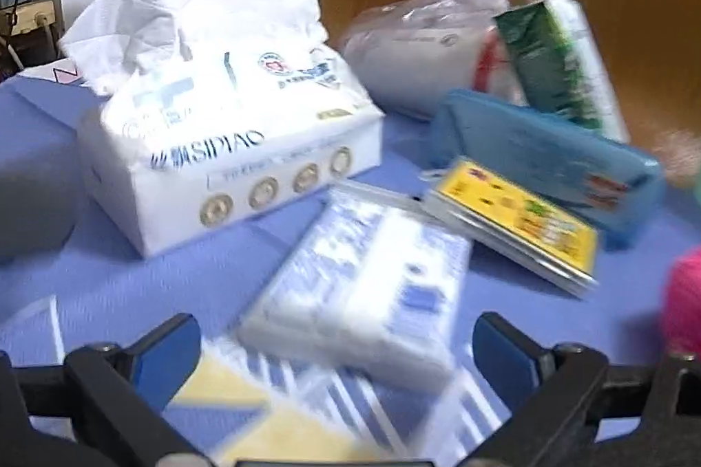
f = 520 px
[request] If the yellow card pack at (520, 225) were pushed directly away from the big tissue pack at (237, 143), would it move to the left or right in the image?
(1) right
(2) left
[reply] 1
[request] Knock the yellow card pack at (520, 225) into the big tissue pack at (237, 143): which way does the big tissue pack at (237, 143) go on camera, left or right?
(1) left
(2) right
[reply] 1
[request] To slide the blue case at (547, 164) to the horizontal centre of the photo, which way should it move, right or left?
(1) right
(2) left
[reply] 2
